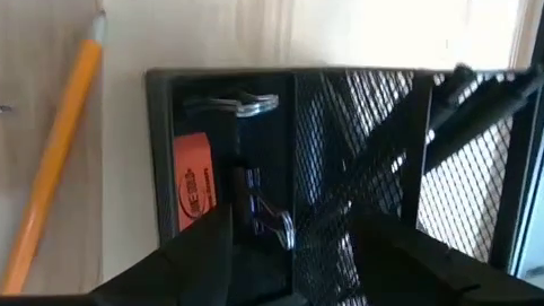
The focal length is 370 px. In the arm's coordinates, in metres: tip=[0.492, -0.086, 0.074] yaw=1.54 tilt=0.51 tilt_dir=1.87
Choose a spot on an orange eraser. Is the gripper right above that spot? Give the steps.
Orange eraser: at (190, 180)
Where the gripper would land: (214, 167)
Offset right in the image ≈ -0.012 m
Offset up in the image ≈ -0.005 m
Image right, in the arm's axes = (cos(yaw), sin(yaw)) = (cos(1.54), sin(1.54)) = (0.031, 1.000)
Image up, in the arm's axes = (-sin(yaw), cos(yaw)) = (-1.000, 0.031)
Move = offset right × image right + offset up × image up = -0.012 × (0.031, 1.000) + (-0.005) × (-1.000, 0.031) = (0.005, -0.012) m
New position = tip + move = (0.492, -0.086) + (0.005, -0.012) = (0.497, -0.098) m
Distance to move = √(0.005² + (-0.012)²) = 0.013 m
Lined up (within 0.02 m)? 0.013 < 0.02, so yes
